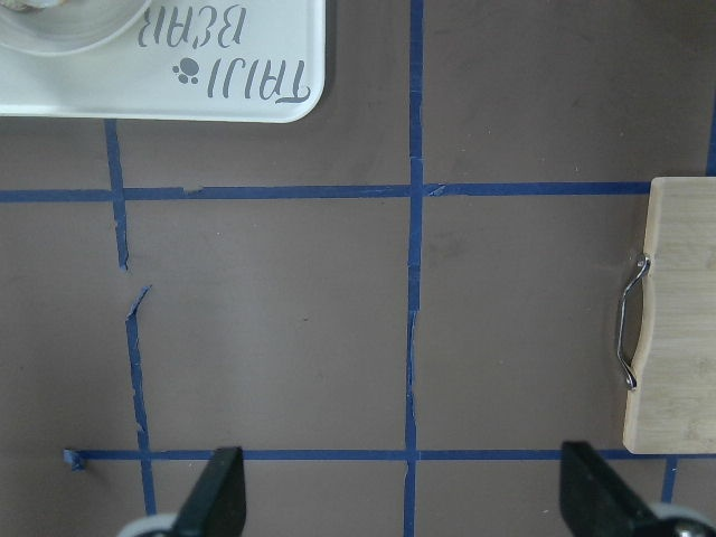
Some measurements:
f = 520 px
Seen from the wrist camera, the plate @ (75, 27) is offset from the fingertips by 23.2 cm to the left.
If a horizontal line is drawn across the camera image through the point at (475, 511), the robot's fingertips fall above it.
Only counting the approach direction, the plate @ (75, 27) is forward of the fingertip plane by 26.4 cm.
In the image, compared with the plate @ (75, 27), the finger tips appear lower.
